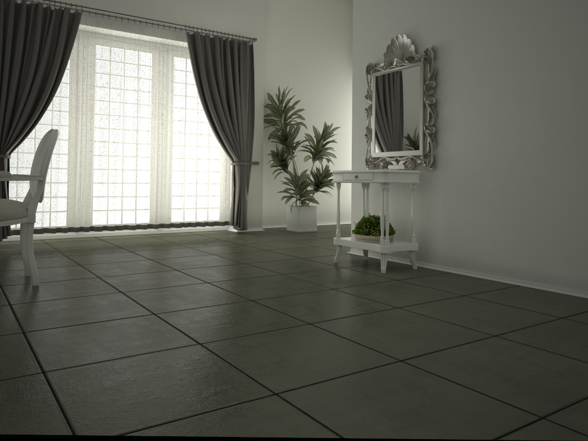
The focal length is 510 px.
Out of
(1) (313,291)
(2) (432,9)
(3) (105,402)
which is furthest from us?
(2) (432,9)

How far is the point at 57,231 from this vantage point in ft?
19.1

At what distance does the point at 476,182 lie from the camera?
389 centimetres

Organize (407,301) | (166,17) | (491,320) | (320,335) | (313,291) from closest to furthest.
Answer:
1. (320,335)
2. (491,320)
3. (407,301)
4. (313,291)
5. (166,17)

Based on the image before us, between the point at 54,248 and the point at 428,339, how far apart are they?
13.8ft

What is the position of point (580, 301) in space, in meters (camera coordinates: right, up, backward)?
(1.73, -0.48, -3.16)

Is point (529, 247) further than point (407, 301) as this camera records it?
Yes

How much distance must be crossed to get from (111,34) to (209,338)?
4855 mm

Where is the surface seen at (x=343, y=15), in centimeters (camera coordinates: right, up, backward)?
(84, 342, -828)

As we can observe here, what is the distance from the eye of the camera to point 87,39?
5.78 m

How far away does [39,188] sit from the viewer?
3.41m

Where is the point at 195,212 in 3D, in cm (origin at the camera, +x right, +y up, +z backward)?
(-127, 10, -663)

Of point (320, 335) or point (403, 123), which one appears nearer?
point (320, 335)

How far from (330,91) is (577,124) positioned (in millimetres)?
5355

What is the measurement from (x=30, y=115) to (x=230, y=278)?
3275 mm

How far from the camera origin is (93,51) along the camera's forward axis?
228 inches

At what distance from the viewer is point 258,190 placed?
23.8 feet

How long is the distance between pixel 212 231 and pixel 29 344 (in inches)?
194

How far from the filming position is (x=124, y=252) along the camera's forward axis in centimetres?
503

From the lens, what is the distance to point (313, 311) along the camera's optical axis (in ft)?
9.33

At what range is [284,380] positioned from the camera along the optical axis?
1.89m

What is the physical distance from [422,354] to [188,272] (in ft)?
7.40

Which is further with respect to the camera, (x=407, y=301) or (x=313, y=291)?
(x=313, y=291)
